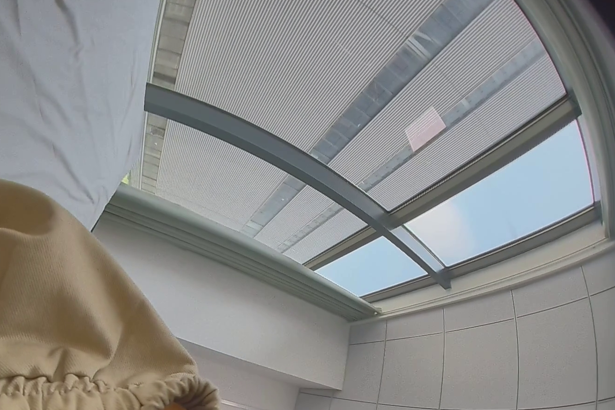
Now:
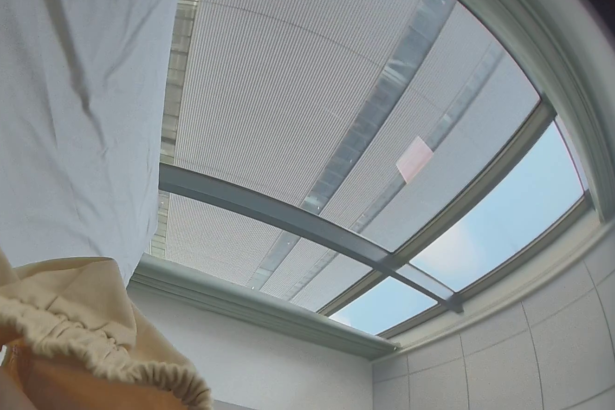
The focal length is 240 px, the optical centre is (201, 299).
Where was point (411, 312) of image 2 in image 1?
[398, 279]
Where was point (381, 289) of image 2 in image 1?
[372, 248]
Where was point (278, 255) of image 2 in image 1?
[268, 196]
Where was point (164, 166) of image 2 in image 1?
[158, 88]
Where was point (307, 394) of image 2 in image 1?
[282, 346]
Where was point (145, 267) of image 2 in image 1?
[122, 198]
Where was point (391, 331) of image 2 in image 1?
[375, 295]
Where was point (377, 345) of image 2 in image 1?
[359, 307]
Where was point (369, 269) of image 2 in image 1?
[363, 225]
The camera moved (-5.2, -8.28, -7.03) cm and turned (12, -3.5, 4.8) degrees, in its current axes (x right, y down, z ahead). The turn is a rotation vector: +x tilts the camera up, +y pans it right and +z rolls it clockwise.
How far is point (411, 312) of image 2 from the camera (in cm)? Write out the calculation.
In image 1: (398, 279)
Lens distortion: too large to triangulate
Estimated depth: about 178.1 cm
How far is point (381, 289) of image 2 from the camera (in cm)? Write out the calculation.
In image 1: (372, 248)
Lens distortion: too large to triangulate
Estimated depth: about 164.9 cm
